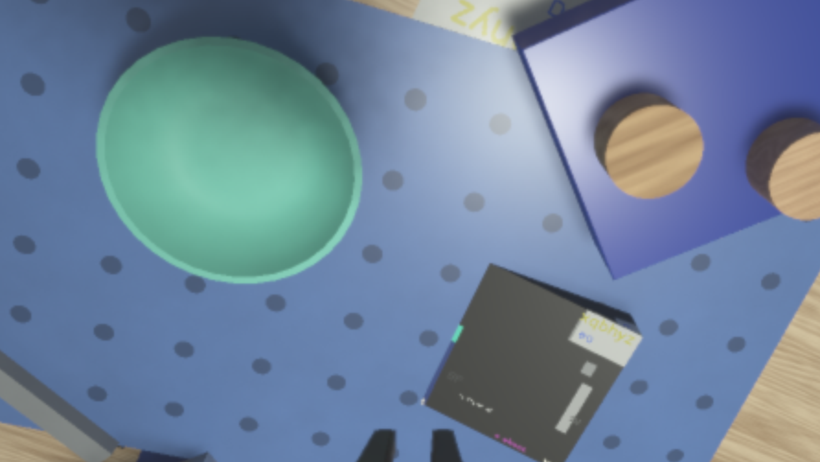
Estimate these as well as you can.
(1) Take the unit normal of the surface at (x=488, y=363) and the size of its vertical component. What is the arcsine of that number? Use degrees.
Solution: 76
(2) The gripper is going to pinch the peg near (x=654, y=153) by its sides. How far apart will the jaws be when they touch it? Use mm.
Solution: 34
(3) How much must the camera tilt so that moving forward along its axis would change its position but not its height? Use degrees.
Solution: 65
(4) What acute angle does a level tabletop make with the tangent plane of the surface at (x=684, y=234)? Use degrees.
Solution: 0
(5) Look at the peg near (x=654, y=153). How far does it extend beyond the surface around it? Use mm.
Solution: 18
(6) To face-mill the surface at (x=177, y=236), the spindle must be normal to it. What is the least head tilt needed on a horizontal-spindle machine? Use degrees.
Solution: 36
